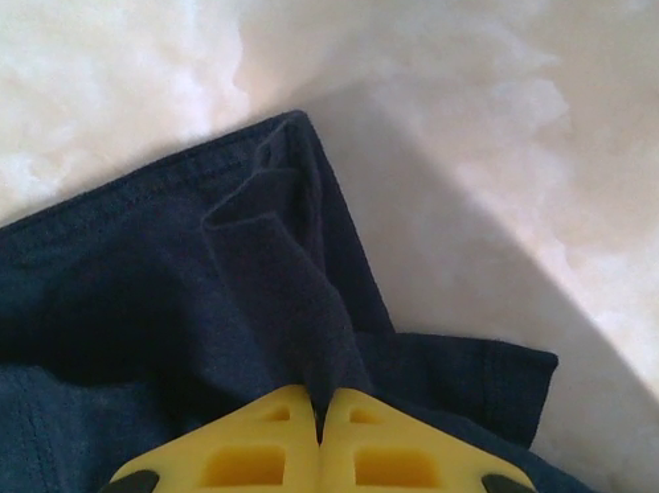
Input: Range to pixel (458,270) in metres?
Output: 0.155
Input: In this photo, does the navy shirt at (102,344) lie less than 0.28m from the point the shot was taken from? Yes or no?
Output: Yes.
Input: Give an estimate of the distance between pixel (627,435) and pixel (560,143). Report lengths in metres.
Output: 0.097
